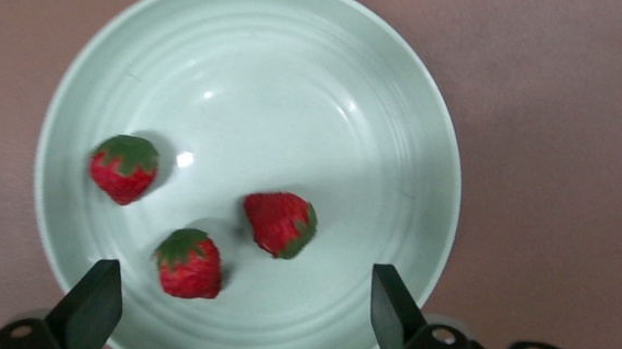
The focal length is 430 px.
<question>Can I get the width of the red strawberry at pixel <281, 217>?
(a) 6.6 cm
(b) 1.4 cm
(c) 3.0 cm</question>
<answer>(c) 3.0 cm</answer>
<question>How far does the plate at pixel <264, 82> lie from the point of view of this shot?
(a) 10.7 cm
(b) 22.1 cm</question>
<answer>(b) 22.1 cm</answer>
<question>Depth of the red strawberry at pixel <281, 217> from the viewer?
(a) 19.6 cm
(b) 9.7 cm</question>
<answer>(a) 19.6 cm</answer>
